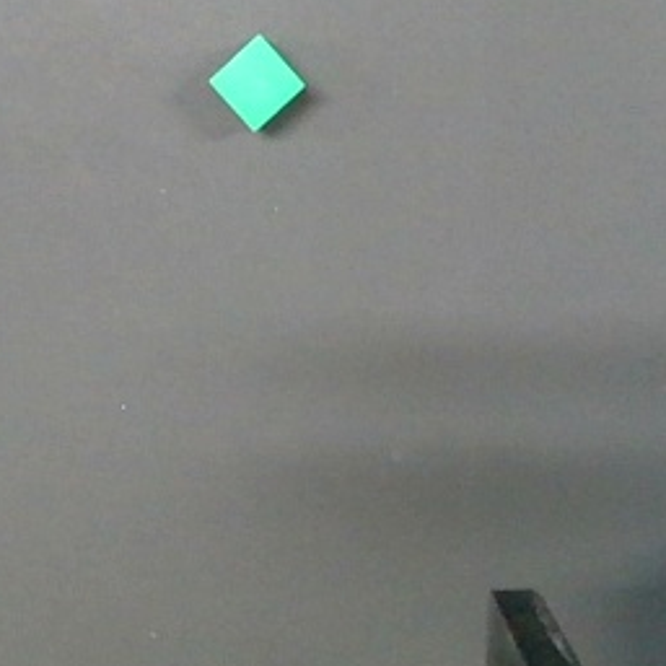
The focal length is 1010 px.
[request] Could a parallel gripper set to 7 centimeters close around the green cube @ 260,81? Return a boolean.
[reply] true
